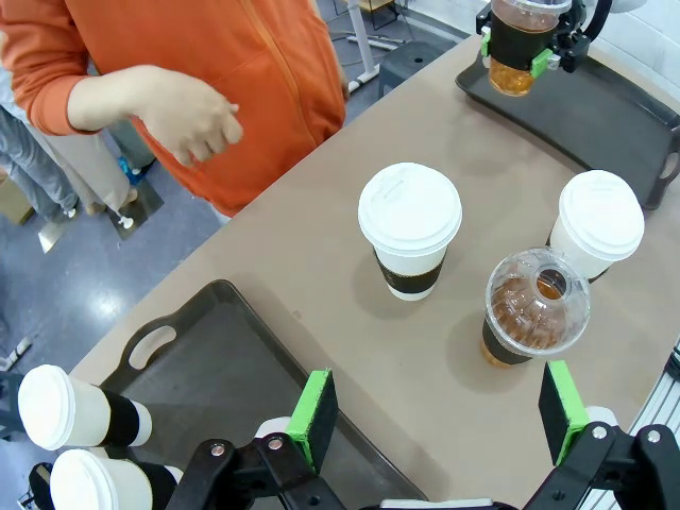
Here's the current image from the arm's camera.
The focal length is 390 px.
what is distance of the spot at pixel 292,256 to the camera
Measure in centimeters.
51.2
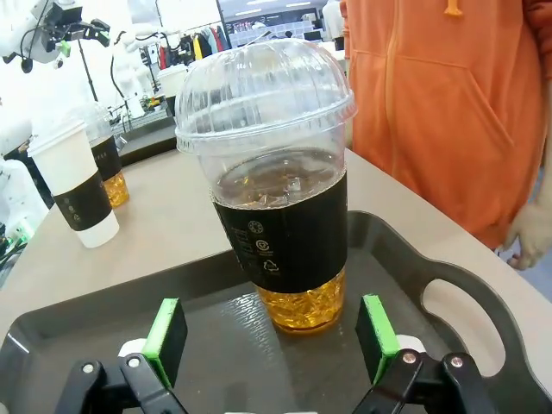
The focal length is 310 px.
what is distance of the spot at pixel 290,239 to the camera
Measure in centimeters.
15.0
